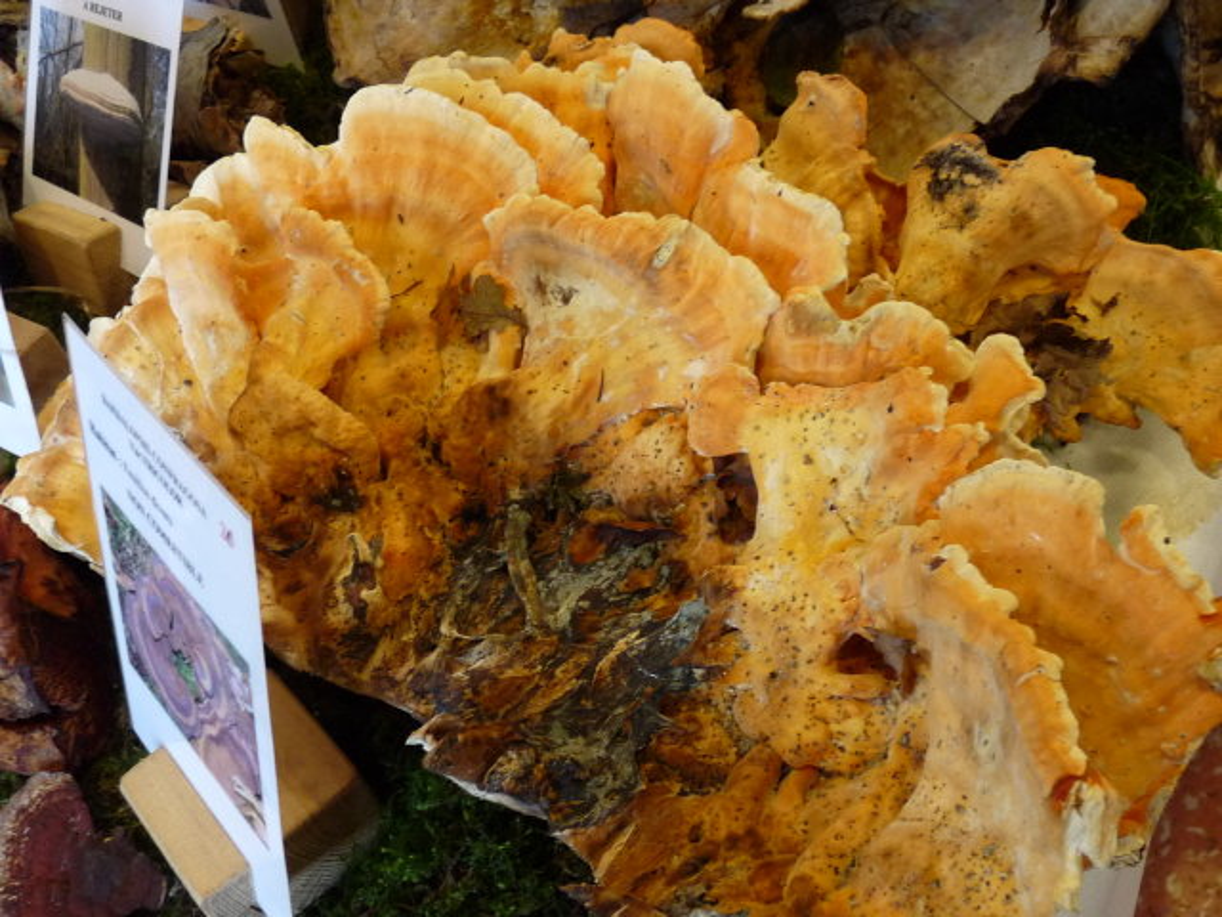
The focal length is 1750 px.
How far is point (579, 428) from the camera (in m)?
0.41
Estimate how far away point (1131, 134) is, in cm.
51.0
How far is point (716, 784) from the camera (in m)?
0.39
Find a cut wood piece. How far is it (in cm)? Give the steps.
Location: (73, 255)
Edges: (18, 211), (126, 298)
Size in the image = √((126 - 18)² + (298 - 211)²) = 139 px
Physical size ≈ 4.5 cm
Distance = focal length · physical size / size in the image = 1750 · 4.5 / 139 = 56.7 cm
